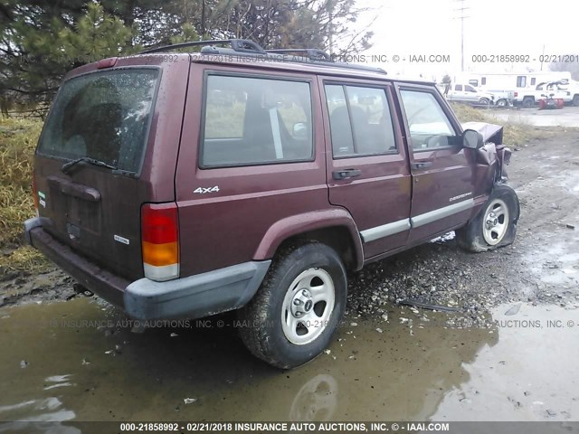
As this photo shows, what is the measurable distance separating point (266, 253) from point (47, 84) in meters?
4.37

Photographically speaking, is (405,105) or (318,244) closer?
(318,244)

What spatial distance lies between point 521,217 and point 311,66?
448cm

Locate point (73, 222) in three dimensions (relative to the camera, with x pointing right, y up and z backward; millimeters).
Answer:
(-1334, -36, -2703)

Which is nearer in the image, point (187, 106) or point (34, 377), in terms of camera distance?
point (187, 106)

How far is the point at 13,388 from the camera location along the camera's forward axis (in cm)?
269

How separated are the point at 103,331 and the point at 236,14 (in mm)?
5864

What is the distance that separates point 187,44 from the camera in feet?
9.61

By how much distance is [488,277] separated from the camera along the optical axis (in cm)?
421

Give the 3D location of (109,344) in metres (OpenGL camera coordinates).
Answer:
(-1.31, -0.92, -3.17)

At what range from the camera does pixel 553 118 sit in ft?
68.1

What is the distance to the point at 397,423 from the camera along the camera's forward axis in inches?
95.8

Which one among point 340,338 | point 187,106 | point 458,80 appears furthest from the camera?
point 458,80

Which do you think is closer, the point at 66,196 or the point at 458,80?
the point at 66,196

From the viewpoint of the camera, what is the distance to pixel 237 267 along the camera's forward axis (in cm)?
244

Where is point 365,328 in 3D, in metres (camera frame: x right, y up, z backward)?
(0.59, -0.87, -3.40)

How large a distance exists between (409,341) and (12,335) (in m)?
2.97

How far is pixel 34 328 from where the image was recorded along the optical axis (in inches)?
133

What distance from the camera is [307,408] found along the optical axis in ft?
8.32

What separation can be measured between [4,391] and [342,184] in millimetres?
2461

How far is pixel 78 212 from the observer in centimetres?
263

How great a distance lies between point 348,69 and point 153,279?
2.10 meters

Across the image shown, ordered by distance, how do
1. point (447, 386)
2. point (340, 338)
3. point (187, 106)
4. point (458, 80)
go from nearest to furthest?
point (187, 106) < point (447, 386) < point (340, 338) < point (458, 80)
